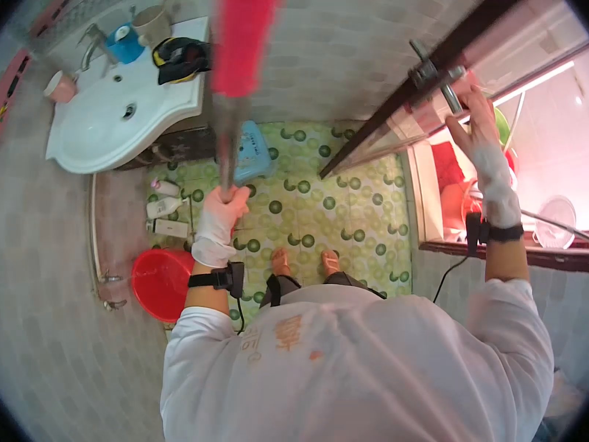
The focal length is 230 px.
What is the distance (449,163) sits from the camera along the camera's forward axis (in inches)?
55.86

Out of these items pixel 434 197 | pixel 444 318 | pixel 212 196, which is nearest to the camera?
pixel 444 318

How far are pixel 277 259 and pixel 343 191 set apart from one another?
1.779ft

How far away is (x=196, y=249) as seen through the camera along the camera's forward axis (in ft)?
1.248

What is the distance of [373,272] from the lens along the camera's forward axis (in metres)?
1.282

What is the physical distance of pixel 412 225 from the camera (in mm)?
1271

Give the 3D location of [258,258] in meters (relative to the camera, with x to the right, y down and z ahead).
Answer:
(-0.199, 0.213, 1.243)

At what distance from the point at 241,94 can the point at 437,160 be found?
1.542 m

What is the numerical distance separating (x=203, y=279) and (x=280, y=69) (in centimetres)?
87.2

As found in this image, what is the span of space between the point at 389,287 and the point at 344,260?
359 mm

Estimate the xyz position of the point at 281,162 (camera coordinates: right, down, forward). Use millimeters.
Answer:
(-70, -328, 1229)

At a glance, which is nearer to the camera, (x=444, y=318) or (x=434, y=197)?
(x=444, y=318)

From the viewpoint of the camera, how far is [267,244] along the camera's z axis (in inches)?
49.00

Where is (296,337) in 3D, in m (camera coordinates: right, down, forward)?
(0.002, 0.127, 0.222)

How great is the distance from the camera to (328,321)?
0.238 m

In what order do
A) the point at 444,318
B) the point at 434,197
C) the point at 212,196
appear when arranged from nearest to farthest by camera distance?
1. the point at 444,318
2. the point at 212,196
3. the point at 434,197

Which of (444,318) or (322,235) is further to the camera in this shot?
(322,235)

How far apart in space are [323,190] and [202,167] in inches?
27.93

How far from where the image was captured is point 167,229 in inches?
47.08

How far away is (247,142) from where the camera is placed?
1.048 meters

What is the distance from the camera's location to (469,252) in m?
0.298

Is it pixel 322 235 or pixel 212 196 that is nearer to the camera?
pixel 212 196

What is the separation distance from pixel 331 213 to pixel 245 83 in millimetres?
825
